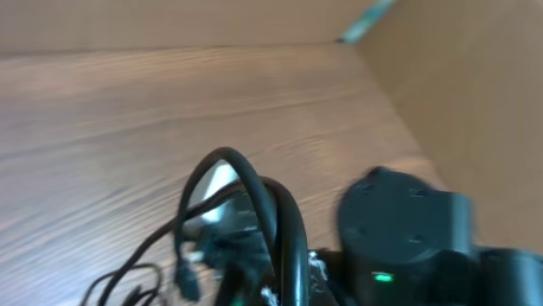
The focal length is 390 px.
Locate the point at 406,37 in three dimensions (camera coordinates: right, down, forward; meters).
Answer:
(0.364, -0.312, 1.010)

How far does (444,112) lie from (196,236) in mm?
915

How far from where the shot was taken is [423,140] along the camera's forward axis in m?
1.031

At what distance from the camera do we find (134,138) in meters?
0.630

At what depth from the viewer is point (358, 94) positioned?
1.018 m

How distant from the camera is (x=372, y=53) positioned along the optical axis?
1.099 meters

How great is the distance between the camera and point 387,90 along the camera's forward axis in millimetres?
1088

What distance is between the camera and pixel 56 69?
62.4 cm

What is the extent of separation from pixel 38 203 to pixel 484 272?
0.520 metres

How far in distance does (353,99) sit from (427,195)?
827 millimetres

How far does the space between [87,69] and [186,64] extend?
18.3 centimetres

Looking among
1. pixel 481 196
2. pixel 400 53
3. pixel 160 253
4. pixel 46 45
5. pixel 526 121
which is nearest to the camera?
pixel 160 253

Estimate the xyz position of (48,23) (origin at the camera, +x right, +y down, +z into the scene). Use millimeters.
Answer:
(-330, -193, 584)

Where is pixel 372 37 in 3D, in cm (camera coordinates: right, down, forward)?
(29.4, -33.4, 108.8)

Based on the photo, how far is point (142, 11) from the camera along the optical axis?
2.136ft

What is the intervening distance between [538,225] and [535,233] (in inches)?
0.78

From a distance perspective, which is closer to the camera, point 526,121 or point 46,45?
point 46,45

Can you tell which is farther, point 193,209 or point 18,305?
point 18,305

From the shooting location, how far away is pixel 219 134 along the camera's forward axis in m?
0.719

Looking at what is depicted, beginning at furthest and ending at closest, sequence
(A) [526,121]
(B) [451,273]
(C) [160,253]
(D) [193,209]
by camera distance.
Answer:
(A) [526,121] > (C) [160,253] > (D) [193,209] > (B) [451,273]

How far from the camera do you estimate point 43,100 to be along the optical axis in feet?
1.932

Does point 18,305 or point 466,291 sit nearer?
point 466,291

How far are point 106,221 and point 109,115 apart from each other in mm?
177
